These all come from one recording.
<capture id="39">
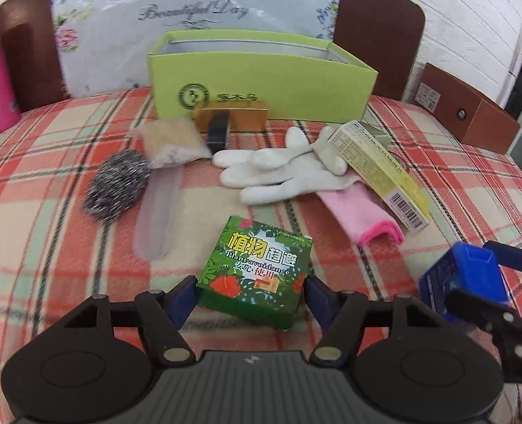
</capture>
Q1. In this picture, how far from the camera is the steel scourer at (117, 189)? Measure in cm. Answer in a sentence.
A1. The steel scourer at (117, 189) sits about 16.9 centimeters away.

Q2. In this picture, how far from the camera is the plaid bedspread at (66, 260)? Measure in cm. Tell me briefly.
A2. Depth: 15.3 centimeters.

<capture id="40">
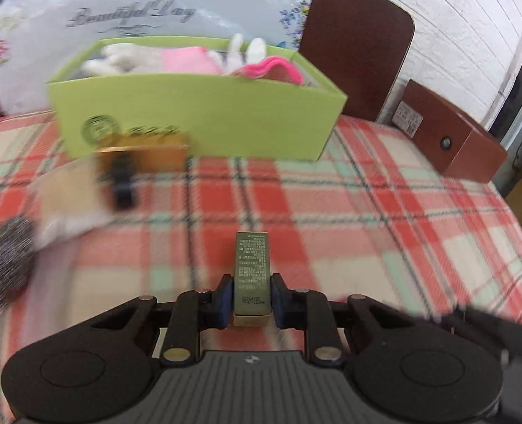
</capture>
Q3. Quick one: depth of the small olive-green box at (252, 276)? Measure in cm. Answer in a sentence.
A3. The small olive-green box at (252, 276) sits about 13.5 centimeters away.

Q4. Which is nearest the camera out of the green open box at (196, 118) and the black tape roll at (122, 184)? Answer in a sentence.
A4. The nearer one is the black tape roll.

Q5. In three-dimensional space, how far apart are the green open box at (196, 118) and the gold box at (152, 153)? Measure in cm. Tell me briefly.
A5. 4.9 centimeters or so.

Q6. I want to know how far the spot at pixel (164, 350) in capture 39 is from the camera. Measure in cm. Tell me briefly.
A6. 6.0 centimeters.

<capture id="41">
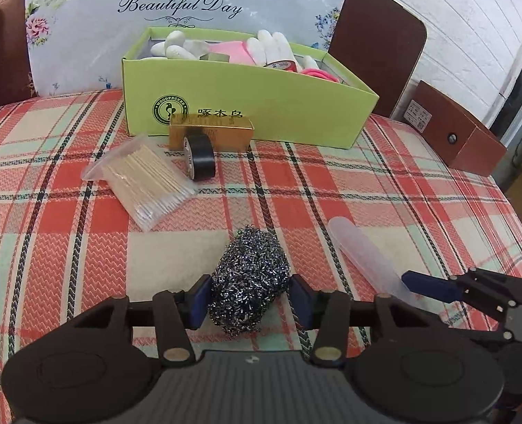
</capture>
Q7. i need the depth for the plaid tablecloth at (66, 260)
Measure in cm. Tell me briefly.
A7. Around 14.3 centimeters.

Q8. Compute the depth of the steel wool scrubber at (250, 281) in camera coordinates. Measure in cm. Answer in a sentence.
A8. It's 13.3 centimeters away.

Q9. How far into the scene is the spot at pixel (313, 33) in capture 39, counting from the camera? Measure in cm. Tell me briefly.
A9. Maybe 35.7 centimeters.

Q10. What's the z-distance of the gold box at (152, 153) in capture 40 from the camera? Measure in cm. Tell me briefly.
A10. 20.0 centimeters or so.

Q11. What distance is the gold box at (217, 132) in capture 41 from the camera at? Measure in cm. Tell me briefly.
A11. 23.5 centimeters or so.

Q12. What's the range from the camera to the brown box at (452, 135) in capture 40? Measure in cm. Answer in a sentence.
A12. I'd estimate 33.6 centimeters.

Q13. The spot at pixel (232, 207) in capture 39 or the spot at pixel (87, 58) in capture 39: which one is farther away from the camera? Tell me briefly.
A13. The spot at pixel (87, 58) in capture 39.

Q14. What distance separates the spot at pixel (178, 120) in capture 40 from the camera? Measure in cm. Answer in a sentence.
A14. It's 20.6 centimeters away.

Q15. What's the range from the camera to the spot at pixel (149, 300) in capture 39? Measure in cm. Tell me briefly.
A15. Maybe 8.9 centimeters.

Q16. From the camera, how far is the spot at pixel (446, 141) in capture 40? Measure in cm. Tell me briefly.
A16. 35.0 centimeters or so.

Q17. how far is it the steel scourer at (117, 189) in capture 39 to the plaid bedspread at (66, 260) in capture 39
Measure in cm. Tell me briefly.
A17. About 7.2 centimeters.

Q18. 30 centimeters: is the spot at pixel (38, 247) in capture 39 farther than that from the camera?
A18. nope

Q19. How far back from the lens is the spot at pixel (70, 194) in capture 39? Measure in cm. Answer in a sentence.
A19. The spot at pixel (70, 194) in capture 39 sits about 19.4 centimeters away.

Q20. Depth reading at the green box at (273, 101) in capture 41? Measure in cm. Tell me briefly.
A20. 24.3 centimeters from the camera.

